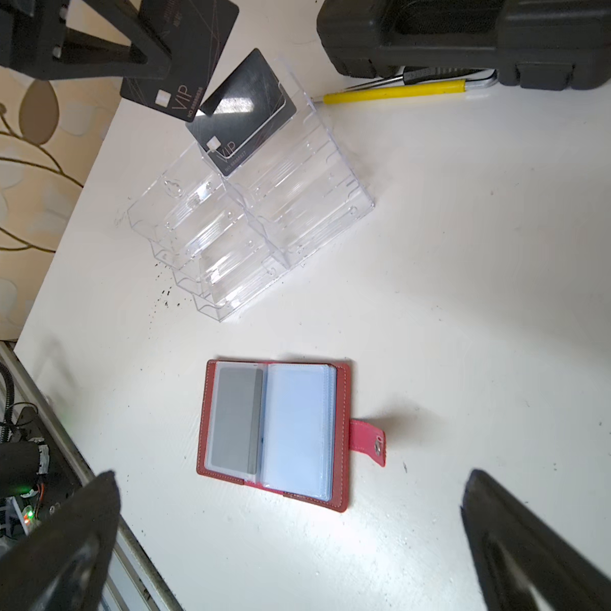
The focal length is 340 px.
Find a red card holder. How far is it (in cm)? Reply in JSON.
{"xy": [357, 436], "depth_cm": 26.2}
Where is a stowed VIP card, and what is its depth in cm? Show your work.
Pixel: (249, 107)
Opposite edges: (203, 147), (277, 79)
Apparent size = √((277 - 203)² + (147 - 79)²) = 100 px
Real size ≈ 7.9 cm
Distance from the camera = focal length × real size / apparent size = 340 × 7.9 / 100 = 26.9 cm
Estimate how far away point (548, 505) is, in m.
0.20
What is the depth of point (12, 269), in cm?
66.7
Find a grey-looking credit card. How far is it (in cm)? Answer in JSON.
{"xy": [239, 380], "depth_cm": 32.6}
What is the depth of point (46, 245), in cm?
69.5
